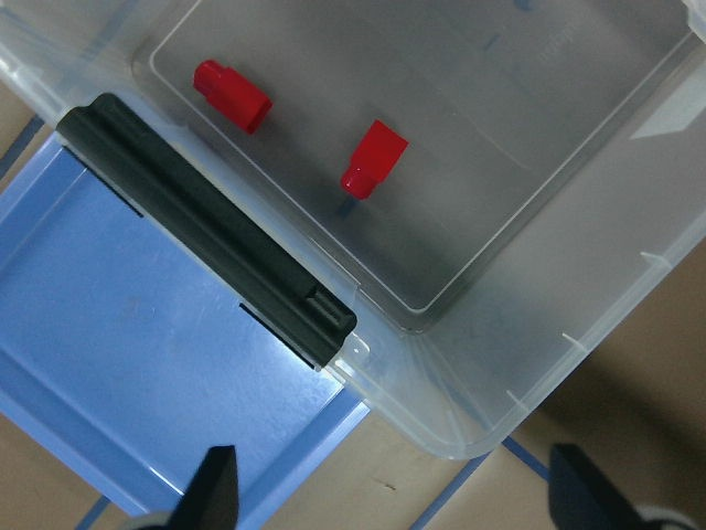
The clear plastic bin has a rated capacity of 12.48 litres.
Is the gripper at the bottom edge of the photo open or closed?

The gripper is open.

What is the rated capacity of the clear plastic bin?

12.48 litres

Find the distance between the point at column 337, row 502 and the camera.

Around 46.3 cm.

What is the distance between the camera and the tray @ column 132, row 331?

43.6 cm from the camera.

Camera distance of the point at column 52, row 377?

The camera is 43.9 cm from the point at column 52, row 377.

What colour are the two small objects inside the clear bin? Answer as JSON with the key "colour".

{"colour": "red"}

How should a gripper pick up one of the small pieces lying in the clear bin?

Grasp it gently across its sides.

